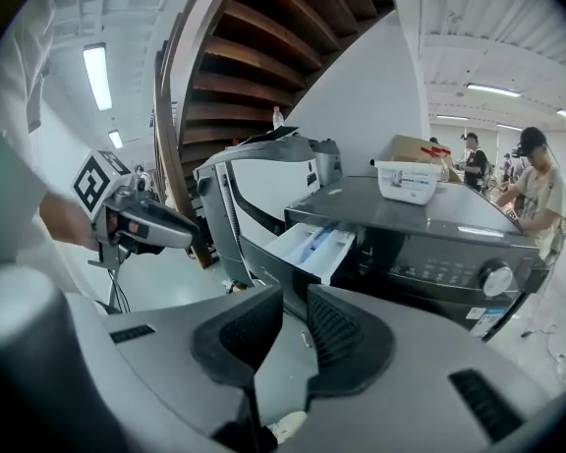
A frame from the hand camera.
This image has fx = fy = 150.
Find the drawer and give the pixel. Format: JSON
Answer: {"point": [315, 247]}
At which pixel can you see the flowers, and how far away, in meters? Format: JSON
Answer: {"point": null, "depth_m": null}
